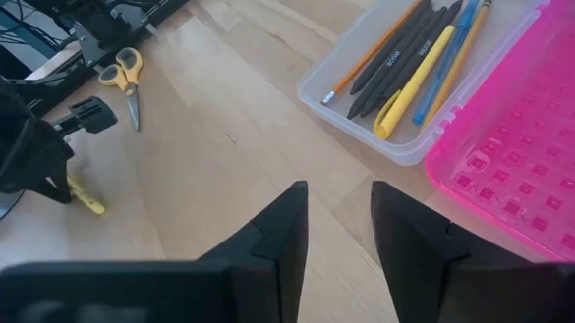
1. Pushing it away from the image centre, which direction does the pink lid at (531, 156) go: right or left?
right
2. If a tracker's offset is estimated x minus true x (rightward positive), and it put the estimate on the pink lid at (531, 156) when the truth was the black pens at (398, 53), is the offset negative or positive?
positive
